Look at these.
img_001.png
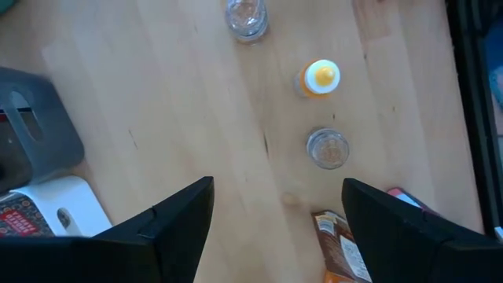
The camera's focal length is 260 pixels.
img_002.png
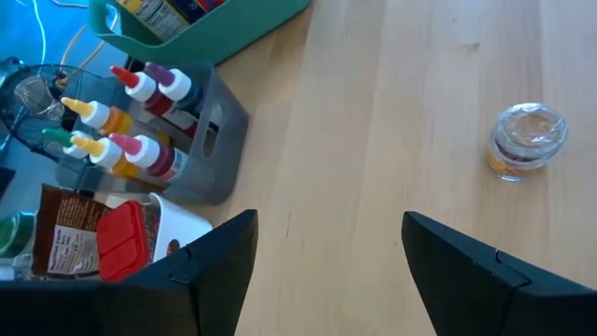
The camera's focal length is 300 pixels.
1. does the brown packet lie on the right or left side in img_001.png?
right
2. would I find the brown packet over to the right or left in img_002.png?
left
